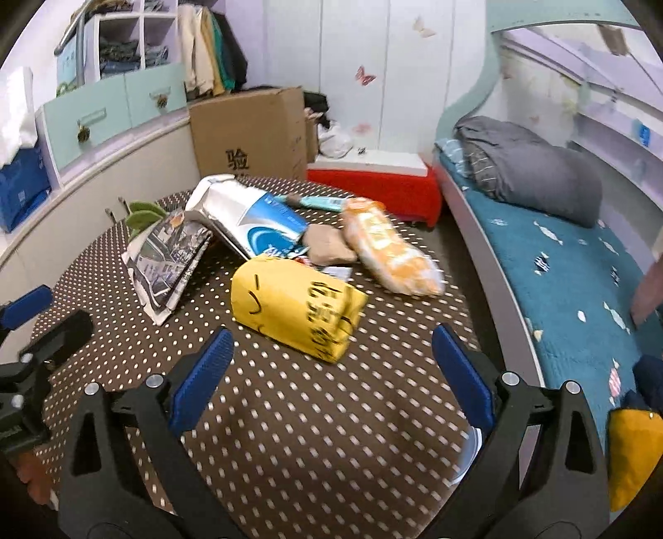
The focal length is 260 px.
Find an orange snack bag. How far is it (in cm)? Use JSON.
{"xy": [391, 253], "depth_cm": 22.0}
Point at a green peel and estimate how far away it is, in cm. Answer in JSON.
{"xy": [143, 213], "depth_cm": 24.1}
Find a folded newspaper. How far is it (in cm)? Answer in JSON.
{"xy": [170, 261], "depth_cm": 21.2}
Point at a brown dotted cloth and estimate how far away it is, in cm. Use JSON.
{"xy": [290, 435], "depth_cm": 13.4}
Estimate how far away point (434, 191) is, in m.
1.328
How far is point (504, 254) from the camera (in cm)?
70.8
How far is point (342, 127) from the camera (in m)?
1.483
